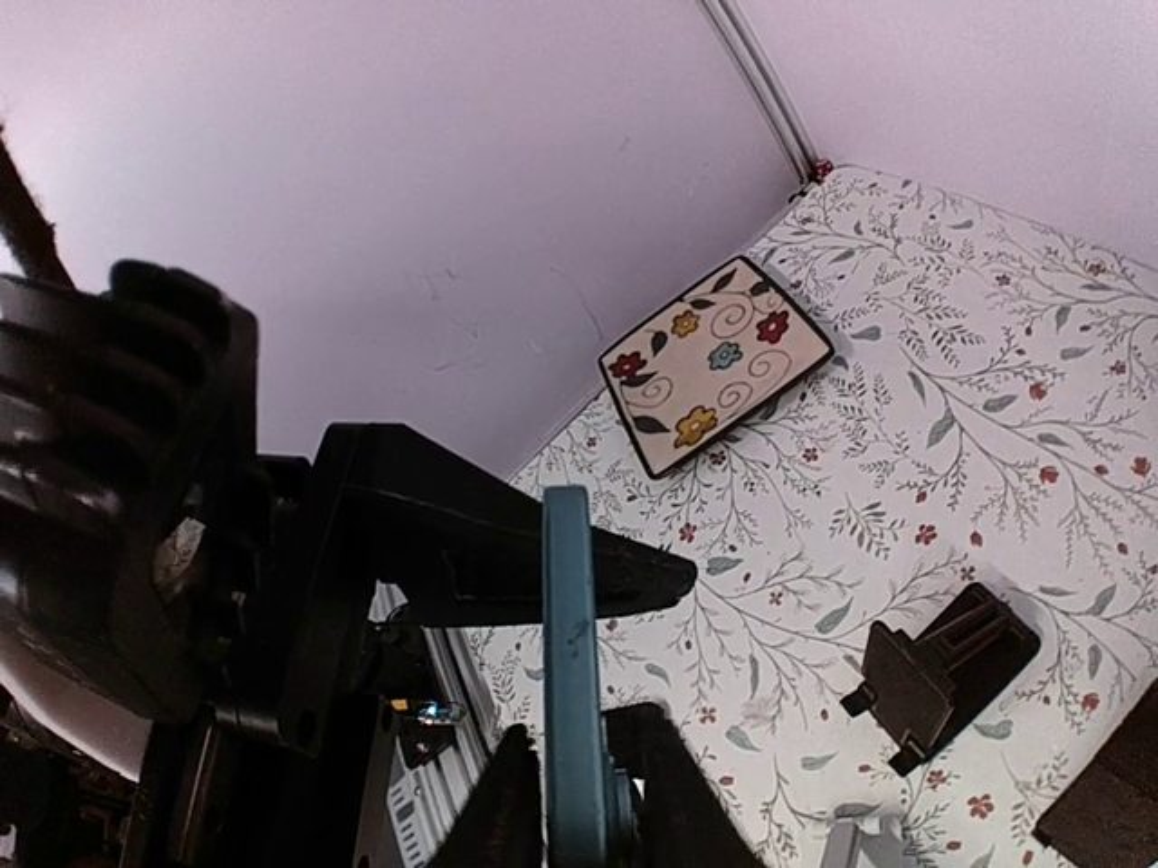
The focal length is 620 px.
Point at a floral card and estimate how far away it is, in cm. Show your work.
Position in the image: (733, 342)
Edges: (623, 419), (792, 300)
Size in pixels = sqrt((792 - 623)^2 + (419 - 300)^2) = 207 px
Physical size ≈ 21.1 cm
Depth = focal length * physical size / size in pixels = 620 * 21.1 / 207 = 63.2 cm
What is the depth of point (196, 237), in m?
0.516
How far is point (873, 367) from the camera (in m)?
0.504
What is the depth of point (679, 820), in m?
0.061
